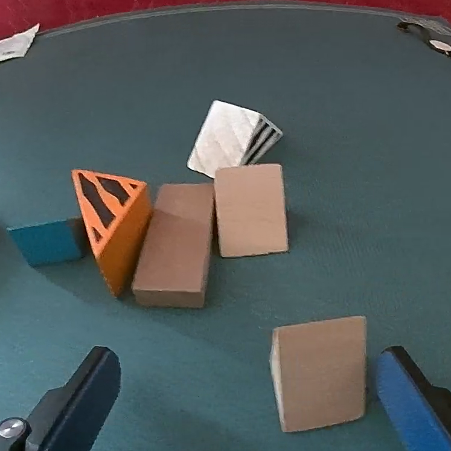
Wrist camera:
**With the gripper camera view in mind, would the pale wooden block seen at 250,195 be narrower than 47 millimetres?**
yep

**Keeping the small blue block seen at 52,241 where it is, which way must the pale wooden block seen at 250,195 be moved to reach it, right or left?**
left

